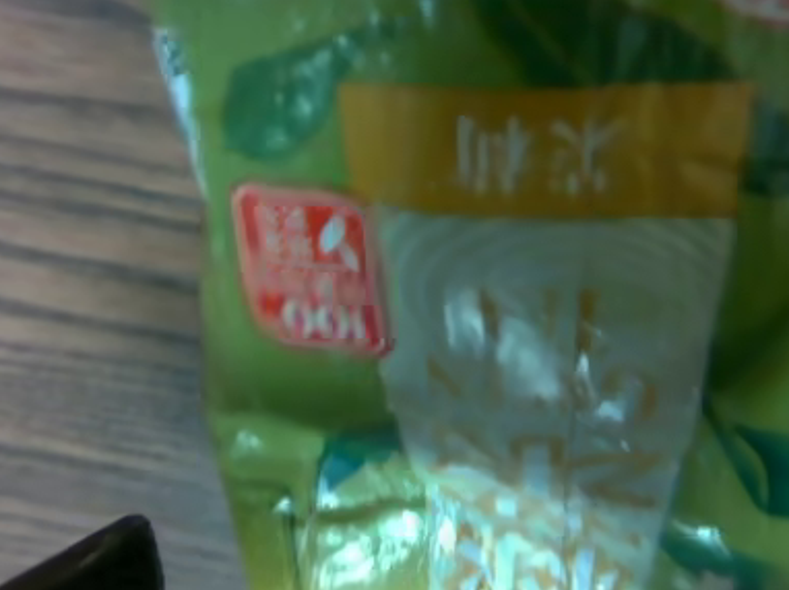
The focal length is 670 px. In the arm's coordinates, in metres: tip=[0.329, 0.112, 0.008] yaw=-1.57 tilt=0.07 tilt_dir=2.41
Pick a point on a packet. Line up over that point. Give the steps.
Packet: at (569, 155)
Going straight down, the gripper lands at: (462, 488)
Gap right in the picture ≈ 0.010 m
Gap up in the picture ≈ 0.060 m
Picture right, in the arm's axes = (cos(yaw), sin(yaw)) = (cos(-1.57), sin(-1.57)) = (0.001, -1.000)
Picture up, in the arm's axes = (-sin(yaw), cos(yaw)) = (1.000, 0.001)
Move = gap right × picture right + gap up × picture up = 0.010 × (0.001, -1.000) + 0.060 × (1.000, 0.001) = (0.060, -0.010) m
Target = tip + move = (0.329, 0.112) + (0.060, -0.010) = (0.389, 0.102) m
Distance to move = √(0.060² + (-0.010)²) = 0.061 m
Lined up before moving (within 0.02 m)? 0.061 ≥ 0.02, so no
